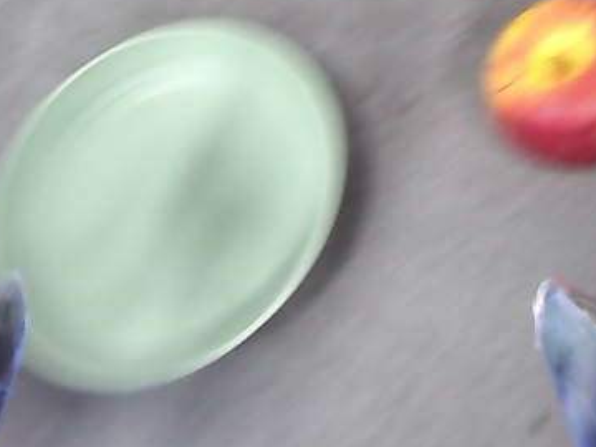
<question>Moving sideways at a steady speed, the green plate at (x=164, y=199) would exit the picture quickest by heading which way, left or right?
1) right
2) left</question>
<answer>2</answer>
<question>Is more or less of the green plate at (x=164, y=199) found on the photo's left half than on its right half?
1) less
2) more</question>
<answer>2</answer>
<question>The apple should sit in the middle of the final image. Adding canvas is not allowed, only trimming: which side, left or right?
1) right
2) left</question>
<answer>2</answer>
